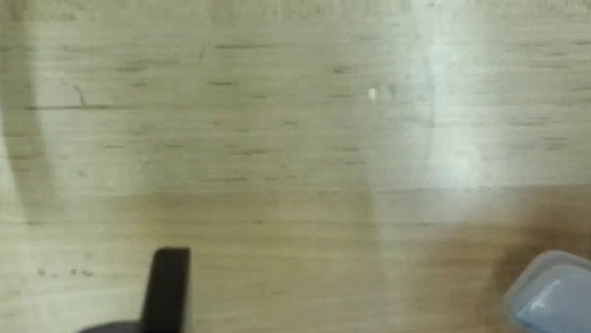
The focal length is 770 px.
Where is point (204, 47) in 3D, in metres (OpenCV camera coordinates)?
(-0.028, -0.036, 0.236)

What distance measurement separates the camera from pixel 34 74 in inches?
9.06

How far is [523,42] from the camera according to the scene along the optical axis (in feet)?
0.814

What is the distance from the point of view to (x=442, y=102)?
0.810 ft

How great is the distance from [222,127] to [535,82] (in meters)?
0.101

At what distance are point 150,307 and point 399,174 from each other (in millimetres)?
131

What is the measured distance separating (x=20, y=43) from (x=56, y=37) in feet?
0.035

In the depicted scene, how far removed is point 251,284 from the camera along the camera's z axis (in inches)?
9.60

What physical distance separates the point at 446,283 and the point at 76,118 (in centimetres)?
12.9

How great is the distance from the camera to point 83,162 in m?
0.234

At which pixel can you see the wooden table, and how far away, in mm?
(225, 88), 238 mm

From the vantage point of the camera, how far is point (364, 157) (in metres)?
0.245

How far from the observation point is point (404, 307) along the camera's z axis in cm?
25.1

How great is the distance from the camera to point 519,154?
25.1cm

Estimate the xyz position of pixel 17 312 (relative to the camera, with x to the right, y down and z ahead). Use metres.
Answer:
(-0.087, 0.046, 0.235)
